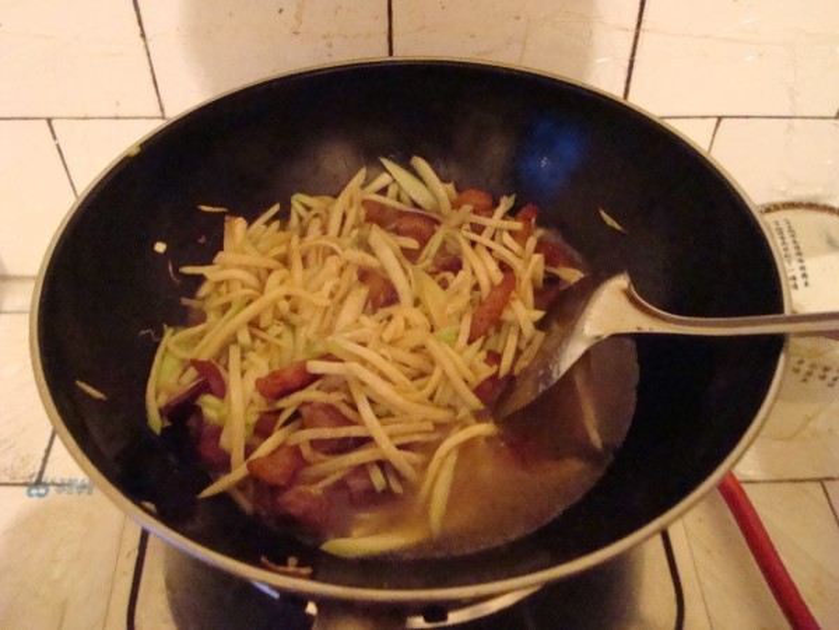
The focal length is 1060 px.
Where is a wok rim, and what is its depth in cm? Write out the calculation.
Position in the image: (404, 594)
Opposite edges: (46, 409), (785, 347)
Apparent size = √((785 − 46)² + (409 − 347)²) = 742 px
True size ≈ 28.3 cm
Distance = focal length × true size ÷ apparent size = 1060 × 28.3 ÷ 742 = 40.4 cm
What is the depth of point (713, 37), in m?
0.567
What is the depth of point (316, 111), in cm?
57.3
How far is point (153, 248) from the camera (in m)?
0.543
